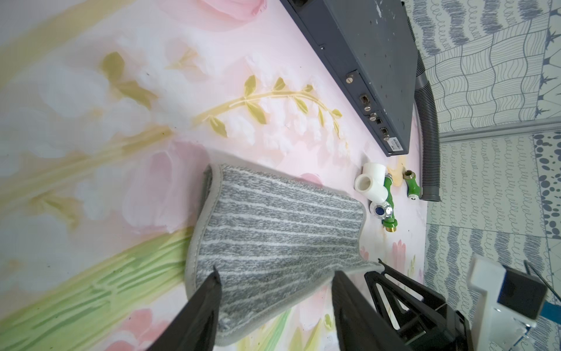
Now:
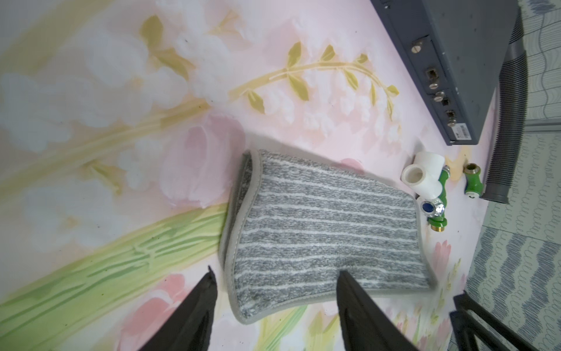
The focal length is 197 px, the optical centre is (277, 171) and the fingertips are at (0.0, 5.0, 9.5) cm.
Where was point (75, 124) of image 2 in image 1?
[26, 156]
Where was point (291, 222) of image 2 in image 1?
[253, 233]
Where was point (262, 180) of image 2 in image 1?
[222, 186]
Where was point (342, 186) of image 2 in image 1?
[300, 199]
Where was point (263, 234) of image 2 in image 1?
[224, 246]
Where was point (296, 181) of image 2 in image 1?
[256, 191]
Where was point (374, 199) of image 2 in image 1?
[327, 211]
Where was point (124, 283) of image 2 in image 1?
[79, 329]
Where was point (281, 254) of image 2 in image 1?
[244, 267]
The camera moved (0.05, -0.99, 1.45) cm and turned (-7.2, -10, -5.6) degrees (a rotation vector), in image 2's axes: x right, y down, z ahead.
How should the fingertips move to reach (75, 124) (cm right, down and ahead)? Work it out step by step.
Match in image 1: (26, 156)
Lens distortion: small
Corrected for the turn = (26, 156) rotated by (7.2, 10, 5.6) degrees = (99, 116)
Disparity in x = 99 - 75 = 24 px
Pixels from centre = 99 - 277 = -178 px
Depth = (focal length × move right - pixels from centre × move ahead) / disparity = (197 × 0.05 - (-178) × 1.45) / 24 = (9.85 - (-258.1)) / 24 = 267.95 / 24 = 11.2 cm
Right of the camera ≈ -11.6 cm
Down from the camera ≈ -2.5 cm
Offset = (right, down, depth) - fingertips = (-11.6, -2.5, 11.2) - (0.0, 5.0, 9.5) = (-11.6, -7.5, 1.7) cm
Would closing now pinch that exact spot? no
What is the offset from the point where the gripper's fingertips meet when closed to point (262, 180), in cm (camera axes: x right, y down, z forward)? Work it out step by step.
Match in image 1: (222, 186)
Lens distortion: small, but non-square pixels can throw off triangulation
Depth by eye ≈ 15.1 cm
Right of the camera = (x - centre x) × depth / focal length = (262 - 277) × 15.1 / 197 = -1.1 cm
Down from the camera = (y - centre y) × depth / focal length = (180 - 171) × 15.1 / 197 = 0.7 cm
Offset = (right, down, depth) - fingertips = (-1.1, 0.7, 15.1) - (0.0, 5.0, 9.5) = (-1.1, -4.3, 5.6) cm
Would closing now pinch that exact spot? no
